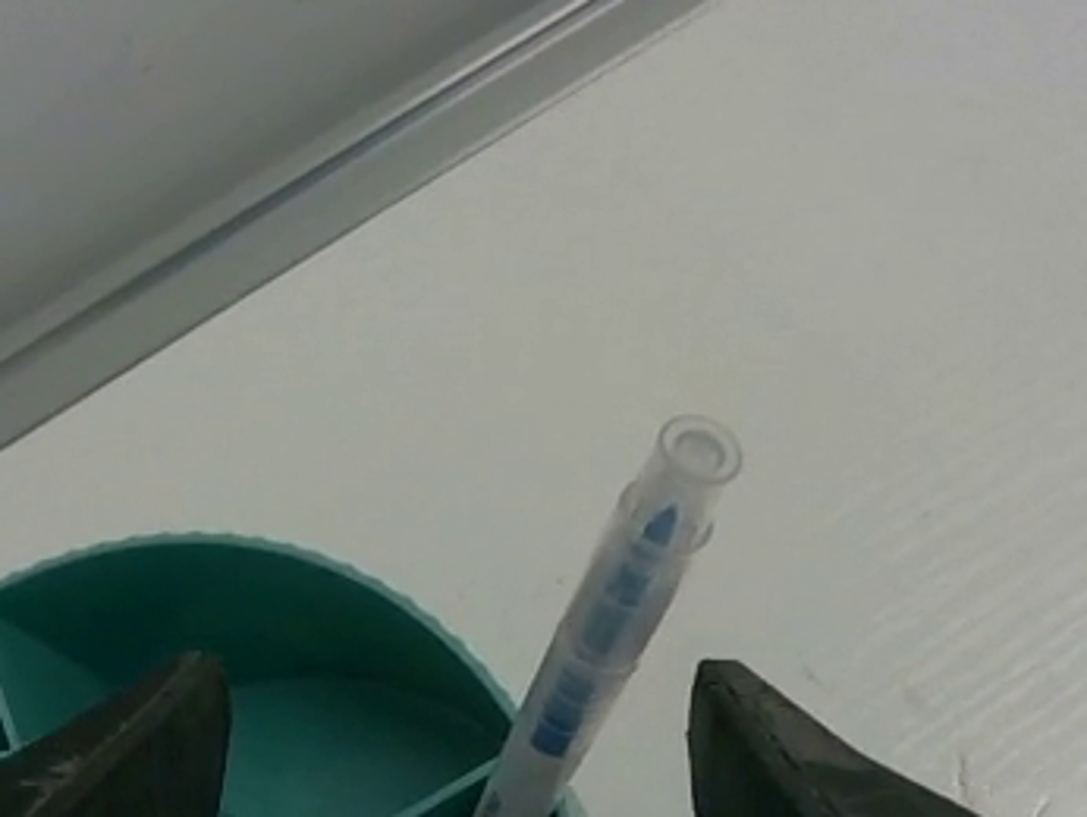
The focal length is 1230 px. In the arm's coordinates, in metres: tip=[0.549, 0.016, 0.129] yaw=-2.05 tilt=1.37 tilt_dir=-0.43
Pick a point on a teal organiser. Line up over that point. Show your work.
Teal organiser: pixel (271, 557)
Where the gripper would land: (505, 753)
Error right in the image ≈ -0.039 m
Error up in the image ≈ 0.037 m
Image right, in the arm's axes = (cos(yaw), sin(yaw)) = (cos(-2.05), sin(-2.05)) = (-0.461, -0.887)
Image up, in the arm's axes = (-sin(yaw), cos(yaw)) = (0.887, -0.461)
Move = error right × image right + error up × image up = -0.039 × (-0.461, -0.887) + 0.037 × (0.887, -0.461) = (0.051, 0.018) m
Goal = tip + move = (0.549, 0.016) + (0.051, 0.018) = (0.600, 0.034) m
Distance to move = √(0.051² + 0.018²) = 0.054 m
Already lined up (within 0.02 m)? 0.054 ≥ 0.02, so no
